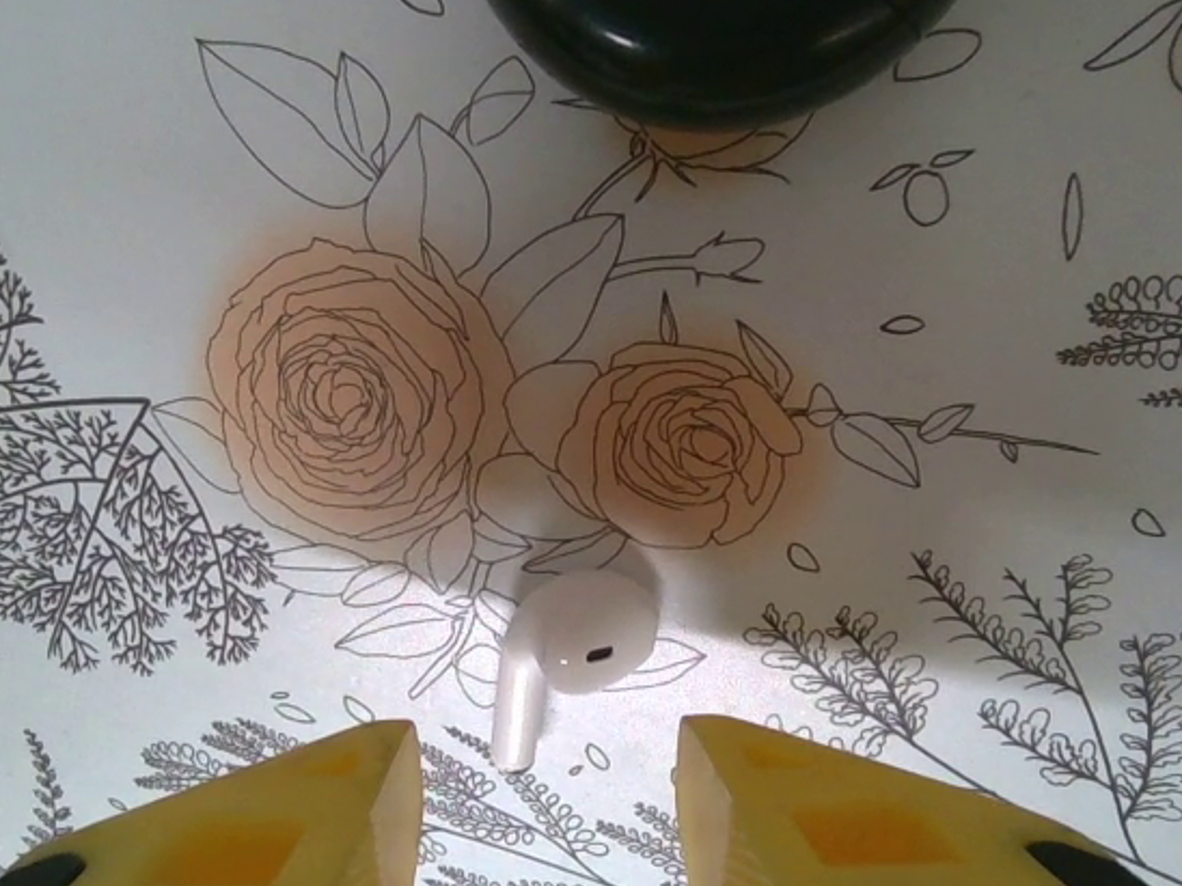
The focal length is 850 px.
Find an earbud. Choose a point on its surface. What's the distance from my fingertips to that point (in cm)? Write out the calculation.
Where the fingertips would meet: pixel (549, 755), depth: about 9.3 cm
Earbud: pixel (572, 647), depth: about 10.6 cm
Forward = object depth - fingertip depth = 10.6 - 9.3 = 1.3 cm
Right of the fingertips: about 0.3 cm
Down from the fingertips: about -0.9 cm
Total distance = sqrt(forward^2 + right^2 + down^2) = sqrt(1.3^2 + 0.3^2 + (-0.9)^2) = 1.6 cm
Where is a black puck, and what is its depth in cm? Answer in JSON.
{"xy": [727, 5], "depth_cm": 7.0}
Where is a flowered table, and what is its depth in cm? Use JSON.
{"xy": [37, 177], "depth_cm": 10.6}
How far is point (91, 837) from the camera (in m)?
0.07
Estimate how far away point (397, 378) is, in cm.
10.5
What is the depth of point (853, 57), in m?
0.07
